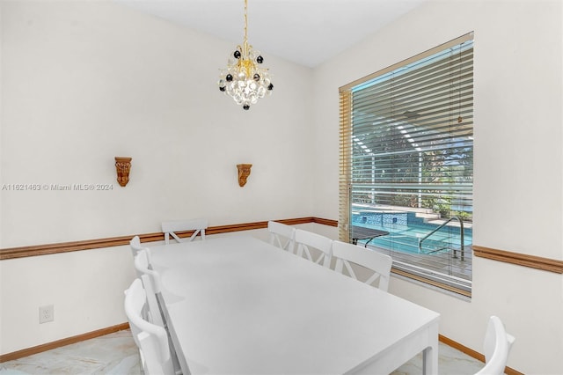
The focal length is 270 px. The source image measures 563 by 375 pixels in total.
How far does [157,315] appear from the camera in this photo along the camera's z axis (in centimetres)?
121

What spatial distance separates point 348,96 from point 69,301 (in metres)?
3.14

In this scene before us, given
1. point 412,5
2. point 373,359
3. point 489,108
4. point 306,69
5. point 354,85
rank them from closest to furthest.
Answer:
point 373,359, point 489,108, point 412,5, point 354,85, point 306,69

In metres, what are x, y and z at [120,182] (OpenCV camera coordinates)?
(-1.33, -0.04, 2.24)

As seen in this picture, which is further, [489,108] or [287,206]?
[287,206]

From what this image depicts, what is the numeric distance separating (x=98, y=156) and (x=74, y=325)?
4.38ft

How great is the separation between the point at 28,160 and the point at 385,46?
3.02 metres

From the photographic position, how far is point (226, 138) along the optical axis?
282cm

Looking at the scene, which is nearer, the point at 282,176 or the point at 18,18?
the point at 18,18

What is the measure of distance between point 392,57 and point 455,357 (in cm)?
241

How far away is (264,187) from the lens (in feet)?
10.2

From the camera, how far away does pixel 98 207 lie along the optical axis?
2197 mm

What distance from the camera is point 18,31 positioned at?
192 centimetres

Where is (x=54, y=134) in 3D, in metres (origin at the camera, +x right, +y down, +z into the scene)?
(-1.71, -0.40, 2.04)

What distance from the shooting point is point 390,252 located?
253 centimetres

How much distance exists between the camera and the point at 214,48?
274 centimetres

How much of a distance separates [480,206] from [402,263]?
0.84 metres

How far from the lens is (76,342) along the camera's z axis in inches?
83.1

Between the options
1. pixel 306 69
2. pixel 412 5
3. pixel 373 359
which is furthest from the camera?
pixel 306 69

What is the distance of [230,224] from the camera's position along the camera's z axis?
2.86m

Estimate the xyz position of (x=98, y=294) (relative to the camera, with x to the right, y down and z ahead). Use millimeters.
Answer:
(-1488, 871, 2213)

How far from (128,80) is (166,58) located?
1.33 feet

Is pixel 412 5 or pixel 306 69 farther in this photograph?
pixel 306 69
